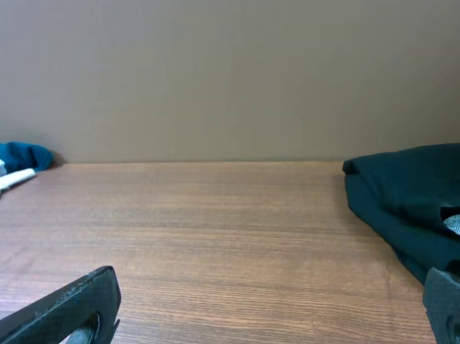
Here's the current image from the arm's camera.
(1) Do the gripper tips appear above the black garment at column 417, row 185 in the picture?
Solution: No
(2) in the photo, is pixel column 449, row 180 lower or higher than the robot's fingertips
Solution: Higher
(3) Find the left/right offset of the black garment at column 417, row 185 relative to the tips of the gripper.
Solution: Right 0.186 m
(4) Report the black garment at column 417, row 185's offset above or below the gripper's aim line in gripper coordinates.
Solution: Down 0.131 m
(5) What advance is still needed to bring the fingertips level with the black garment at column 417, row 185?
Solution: Approx. 0.311 m
